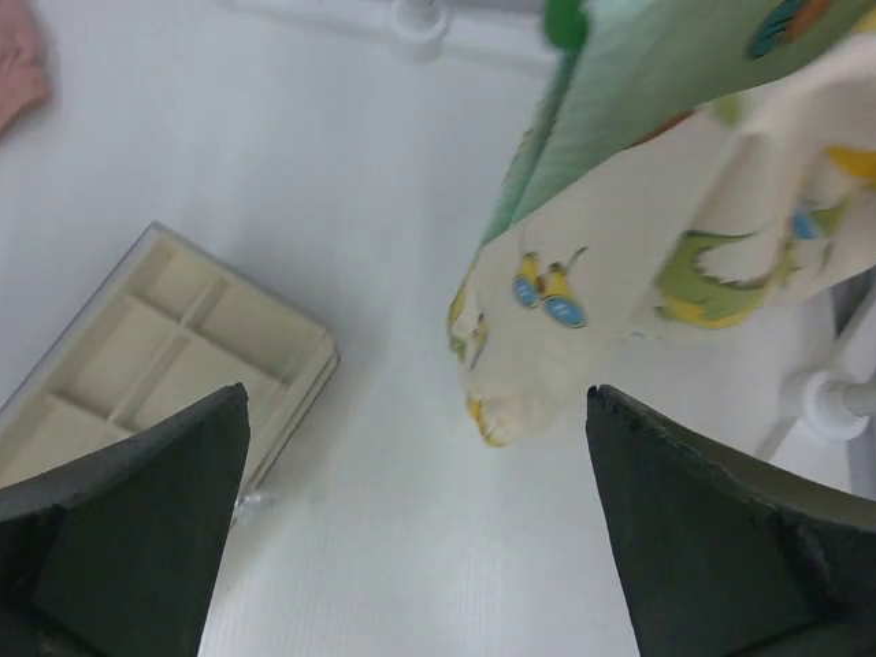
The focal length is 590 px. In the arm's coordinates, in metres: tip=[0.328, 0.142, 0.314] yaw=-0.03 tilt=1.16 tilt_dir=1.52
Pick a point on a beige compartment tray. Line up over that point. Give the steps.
Beige compartment tray: at (179, 331)
Going straight down, the gripper lands at: (398, 463)
Error right in the picture ≈ -0.141 m
Error up in the picture ≈ 0.076 m
Picture right, in the arm's axes = (cos(yaw), sin(yaw)) = (cos(-0.03), sin(-0.03)) = (1.000, -0.030)
Picture up, in the arm's axes = (-sin(yaw), cos(yaw)) = (0.030, 1.000)
Move = error right · picture right + error up · picture up = -0.141 · (1.000, -0.030) + 0.076 · (0.030, 1.000) = (-0.139, 0.080) m
Goal = tip + move = (0.328, 0.142) + (-0.139, 0.080) = (0.189, 0.222) m
Length of the move = √((-0.139)² + 0.080²) = 0.160 m
Lined up before moving (within 0.02 m)? 0.160 ≥ 0.02, so no
